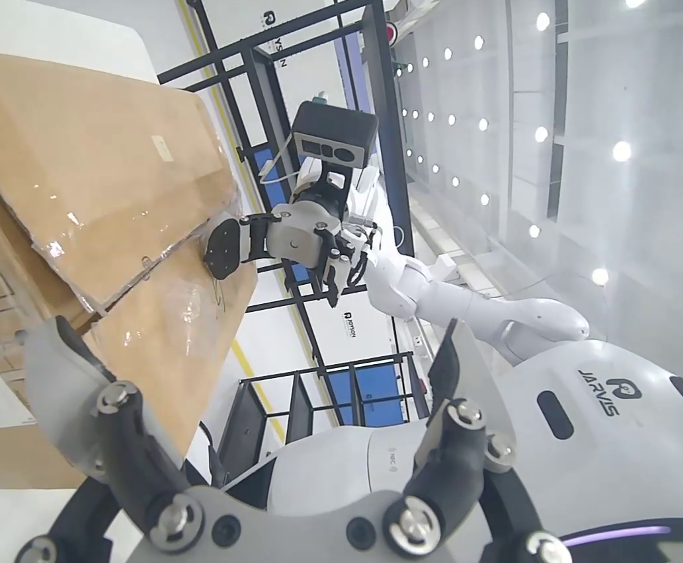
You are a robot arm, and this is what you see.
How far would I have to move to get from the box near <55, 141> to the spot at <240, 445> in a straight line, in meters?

Around 1.839 m, point to point.

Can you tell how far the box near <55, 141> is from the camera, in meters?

0.132 m.

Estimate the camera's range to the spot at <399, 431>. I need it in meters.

Somewhere near 0.536 m.

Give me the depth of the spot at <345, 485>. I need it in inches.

18.8 in, roughly.

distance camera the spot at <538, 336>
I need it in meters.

About 0.594 m from the camera.

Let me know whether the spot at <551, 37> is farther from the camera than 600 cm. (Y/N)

N

